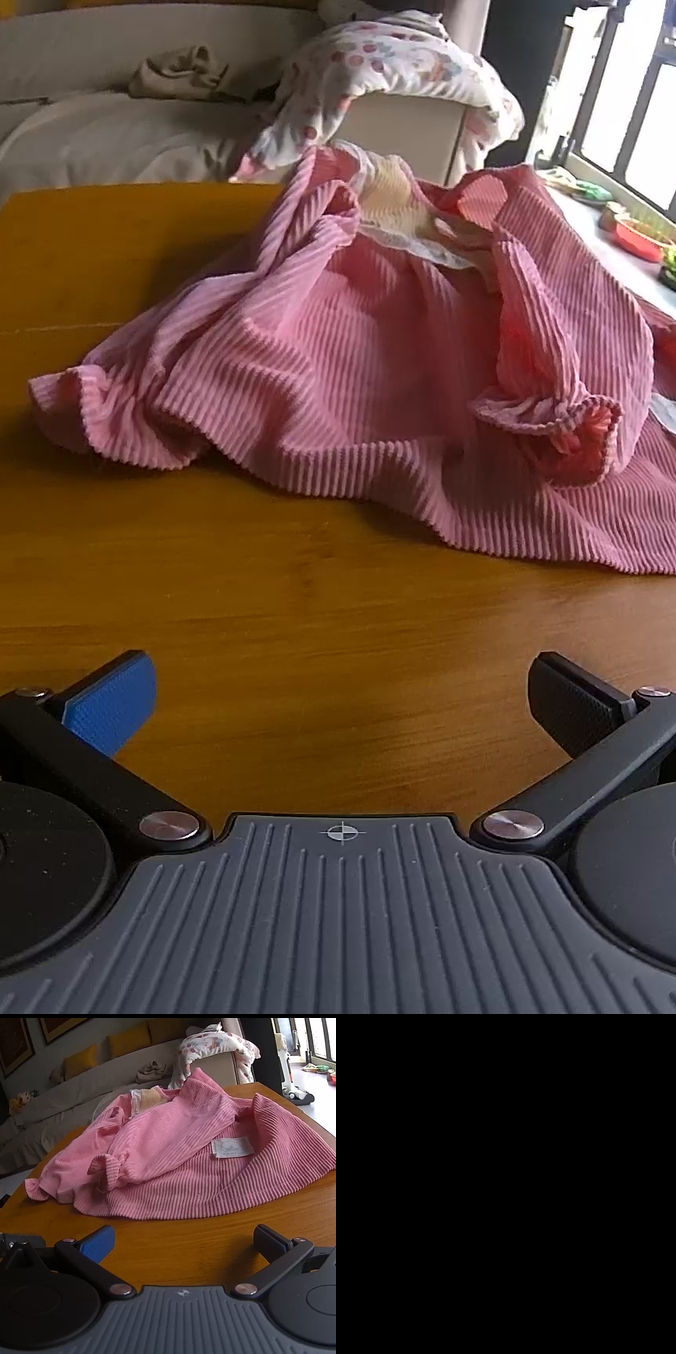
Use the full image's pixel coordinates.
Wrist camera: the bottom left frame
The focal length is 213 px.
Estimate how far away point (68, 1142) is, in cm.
51.6
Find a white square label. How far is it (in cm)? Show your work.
Location: (231, 1147)
Edges: (211, 1148), (251, 1146)
Apparent span = √((251 − 211)² + (1148 − 1146)²) = 40 px
Real span ≈ 5.1 cm
Depth = focal length × real span ÷ apparent span = 213 × 5.1 ÷ 40 = 27.2 cm
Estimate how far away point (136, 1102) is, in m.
0.429
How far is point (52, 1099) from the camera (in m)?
1.772
